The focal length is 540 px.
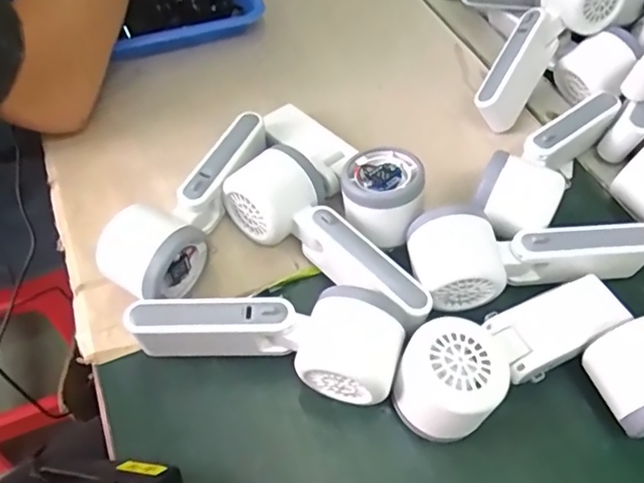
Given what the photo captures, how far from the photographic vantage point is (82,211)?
43.9cm

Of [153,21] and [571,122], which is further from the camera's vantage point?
[153,21]

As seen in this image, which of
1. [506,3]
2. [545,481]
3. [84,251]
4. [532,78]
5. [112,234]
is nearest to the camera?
[545,481]

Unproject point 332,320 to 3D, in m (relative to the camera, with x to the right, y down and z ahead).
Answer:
(0.006, 0.048, 0.327)

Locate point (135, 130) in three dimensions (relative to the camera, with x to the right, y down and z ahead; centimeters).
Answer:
(-17.3, -10.3, 50.4)

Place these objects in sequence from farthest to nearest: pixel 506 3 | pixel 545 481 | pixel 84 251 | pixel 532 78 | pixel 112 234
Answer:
pixel 506 3
pixel 532 78
pixel 84 251
pixel 112 234
pixel 545 481

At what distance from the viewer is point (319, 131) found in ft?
1.438

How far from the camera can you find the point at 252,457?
1.086ft

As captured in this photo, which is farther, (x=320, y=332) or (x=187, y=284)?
(x=187, y=284)

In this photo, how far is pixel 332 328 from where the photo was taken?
0.326 m

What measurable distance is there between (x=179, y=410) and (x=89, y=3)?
302mm

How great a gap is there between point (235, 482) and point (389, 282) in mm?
152

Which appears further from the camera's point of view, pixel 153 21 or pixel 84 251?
pixel 153 21

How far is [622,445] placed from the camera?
321mm

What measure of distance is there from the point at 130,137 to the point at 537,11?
37.4cm

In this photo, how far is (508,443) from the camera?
319 mm

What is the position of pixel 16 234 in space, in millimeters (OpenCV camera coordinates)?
(-368, -8, 659)

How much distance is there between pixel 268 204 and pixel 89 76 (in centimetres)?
20.9

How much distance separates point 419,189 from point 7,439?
0.987 m

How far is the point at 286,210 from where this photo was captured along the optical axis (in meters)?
0.378

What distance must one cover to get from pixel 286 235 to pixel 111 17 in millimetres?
231

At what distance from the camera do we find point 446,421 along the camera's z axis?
0.299m

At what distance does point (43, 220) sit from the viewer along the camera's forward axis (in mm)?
674
